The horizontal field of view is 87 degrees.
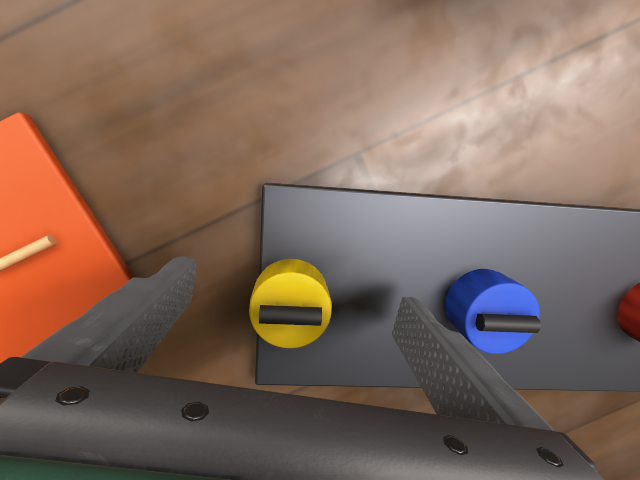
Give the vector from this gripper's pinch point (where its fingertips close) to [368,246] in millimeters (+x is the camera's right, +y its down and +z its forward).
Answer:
(40, -28, 20)

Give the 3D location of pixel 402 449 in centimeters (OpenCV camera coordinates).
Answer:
(1.5, 3.9, 6.3)

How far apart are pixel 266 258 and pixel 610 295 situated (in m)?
0.226

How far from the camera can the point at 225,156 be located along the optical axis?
7.73 inches

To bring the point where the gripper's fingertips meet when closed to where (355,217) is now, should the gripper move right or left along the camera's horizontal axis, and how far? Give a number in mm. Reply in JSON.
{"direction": "right", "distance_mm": 32}

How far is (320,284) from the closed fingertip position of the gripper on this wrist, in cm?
1.5

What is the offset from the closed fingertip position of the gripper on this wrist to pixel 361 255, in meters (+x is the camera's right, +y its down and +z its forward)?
(0.036, -0.022, 0.021)

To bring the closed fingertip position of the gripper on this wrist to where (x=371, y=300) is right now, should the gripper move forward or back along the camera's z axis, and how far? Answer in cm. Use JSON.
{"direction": "forward", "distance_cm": 2.8}

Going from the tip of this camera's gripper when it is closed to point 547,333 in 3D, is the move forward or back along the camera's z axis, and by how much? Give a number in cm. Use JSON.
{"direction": "forward", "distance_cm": 4.3}

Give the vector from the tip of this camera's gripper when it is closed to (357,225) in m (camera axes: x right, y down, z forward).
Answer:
(0.033, -0.040, 0.017)

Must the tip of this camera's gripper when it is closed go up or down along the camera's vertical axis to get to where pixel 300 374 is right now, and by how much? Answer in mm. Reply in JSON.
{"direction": "down", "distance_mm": 55}

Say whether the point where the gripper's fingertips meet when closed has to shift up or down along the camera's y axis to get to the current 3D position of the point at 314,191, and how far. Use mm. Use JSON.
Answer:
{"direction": "up", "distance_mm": 59}

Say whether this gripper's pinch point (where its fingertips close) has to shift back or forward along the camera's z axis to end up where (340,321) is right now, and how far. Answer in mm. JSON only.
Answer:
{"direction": "forward", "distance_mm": 30}

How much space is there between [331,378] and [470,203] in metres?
0.141

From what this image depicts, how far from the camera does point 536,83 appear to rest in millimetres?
200

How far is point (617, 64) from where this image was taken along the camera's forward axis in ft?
0.660

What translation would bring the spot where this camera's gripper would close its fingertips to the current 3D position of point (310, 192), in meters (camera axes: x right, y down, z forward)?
(0.006, -0.059, 0.010)

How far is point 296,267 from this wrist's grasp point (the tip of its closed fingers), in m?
0.017

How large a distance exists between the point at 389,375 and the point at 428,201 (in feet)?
0.383

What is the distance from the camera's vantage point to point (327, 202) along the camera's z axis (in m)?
0.195
